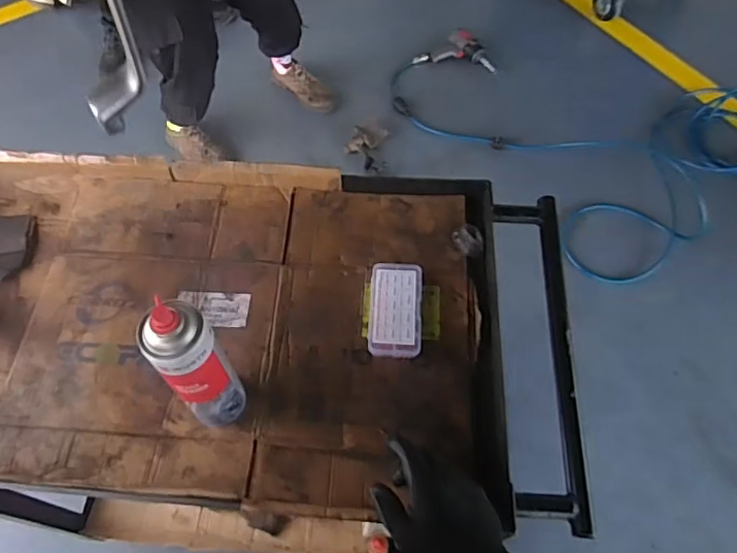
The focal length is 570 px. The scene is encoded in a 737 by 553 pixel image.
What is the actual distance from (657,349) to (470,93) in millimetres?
1057

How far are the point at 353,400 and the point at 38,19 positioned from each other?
245.6 centimetres

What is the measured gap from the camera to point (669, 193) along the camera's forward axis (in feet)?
5.709

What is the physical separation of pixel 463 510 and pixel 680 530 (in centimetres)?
121.0

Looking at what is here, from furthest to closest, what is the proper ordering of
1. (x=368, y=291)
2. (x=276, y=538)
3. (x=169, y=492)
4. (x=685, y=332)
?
(x=685, y=332)
(x=276, y=538)
(x=368, y=291)
(x=169, y=492)

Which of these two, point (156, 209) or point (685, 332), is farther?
point (685, 332)

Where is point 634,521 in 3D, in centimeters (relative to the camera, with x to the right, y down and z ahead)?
(67.6, 62.5, 150.9)

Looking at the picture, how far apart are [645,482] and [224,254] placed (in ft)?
4.246

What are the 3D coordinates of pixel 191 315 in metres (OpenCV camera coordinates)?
(-0.167, 0.036, 0.528)

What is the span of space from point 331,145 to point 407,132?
10.50 inches

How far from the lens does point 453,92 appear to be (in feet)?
6.805

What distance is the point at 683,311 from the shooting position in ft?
5.359

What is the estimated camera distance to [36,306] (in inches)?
29.27

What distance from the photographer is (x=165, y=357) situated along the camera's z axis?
1.713 feet

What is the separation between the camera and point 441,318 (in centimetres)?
74.7

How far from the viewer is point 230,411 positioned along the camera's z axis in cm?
64.6

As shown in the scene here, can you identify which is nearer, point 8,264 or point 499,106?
point 8,264

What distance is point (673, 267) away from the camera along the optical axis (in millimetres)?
1669

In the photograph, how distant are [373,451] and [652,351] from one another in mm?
1243

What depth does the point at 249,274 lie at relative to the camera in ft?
2.566

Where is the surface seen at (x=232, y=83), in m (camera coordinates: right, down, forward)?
(-0.491, -0.696, 2.032)

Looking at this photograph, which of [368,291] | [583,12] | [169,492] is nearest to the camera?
[169,492]

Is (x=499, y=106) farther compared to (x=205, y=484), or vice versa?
(x=499, y=106)
